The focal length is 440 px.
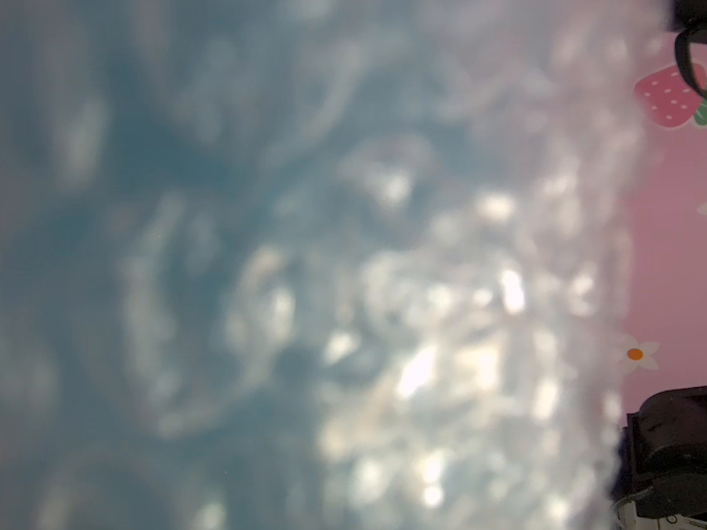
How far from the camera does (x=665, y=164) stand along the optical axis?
0.577 metres

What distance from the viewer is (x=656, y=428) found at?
15.38 inches

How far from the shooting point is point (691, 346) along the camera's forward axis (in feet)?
2.214

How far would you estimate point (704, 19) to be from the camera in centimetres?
23.0

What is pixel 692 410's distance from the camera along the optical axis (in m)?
0.384

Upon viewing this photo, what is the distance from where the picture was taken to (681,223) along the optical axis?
60.1 cm

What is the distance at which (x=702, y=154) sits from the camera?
562 mm
